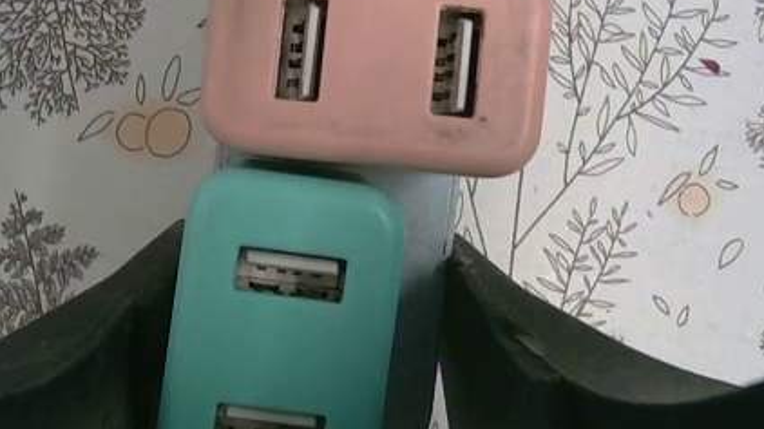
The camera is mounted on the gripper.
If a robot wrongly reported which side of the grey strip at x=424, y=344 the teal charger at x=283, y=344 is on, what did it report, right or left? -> Right
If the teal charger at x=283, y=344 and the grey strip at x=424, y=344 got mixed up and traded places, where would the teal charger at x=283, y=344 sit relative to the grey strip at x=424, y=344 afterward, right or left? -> Right
